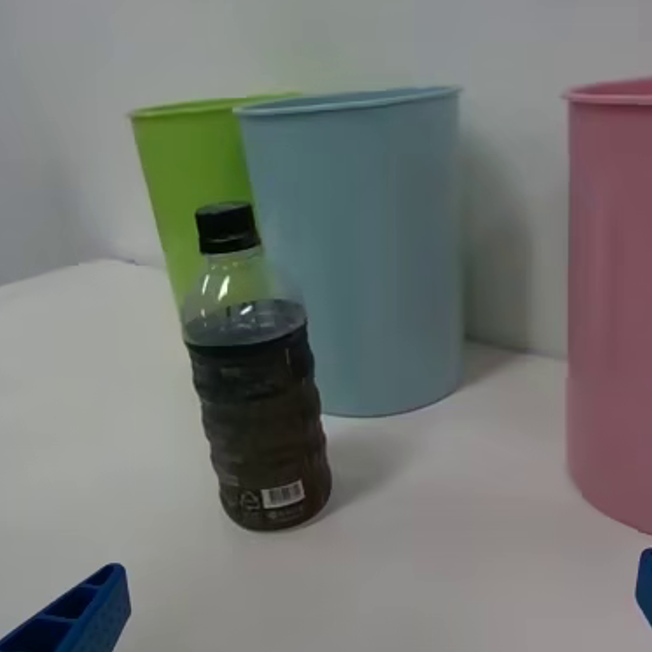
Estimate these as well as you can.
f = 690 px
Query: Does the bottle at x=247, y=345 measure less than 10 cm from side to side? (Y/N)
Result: Y
